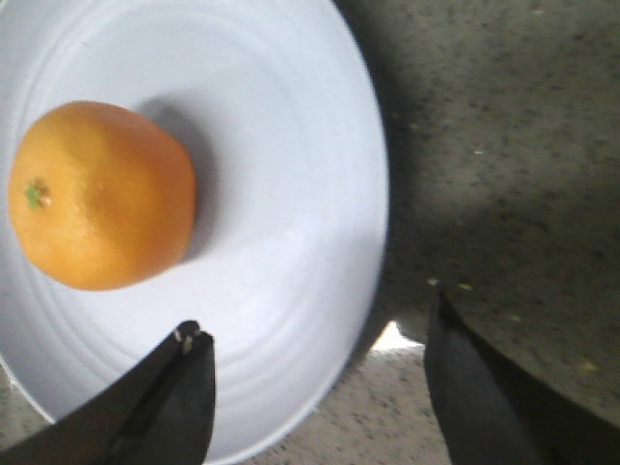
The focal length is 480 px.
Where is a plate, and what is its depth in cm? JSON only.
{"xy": [259, 84], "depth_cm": 20.5}
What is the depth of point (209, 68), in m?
0.216
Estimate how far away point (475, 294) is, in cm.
17.4
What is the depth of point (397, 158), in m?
0.186
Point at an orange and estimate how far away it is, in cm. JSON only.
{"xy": [102, 183], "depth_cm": 17.1}
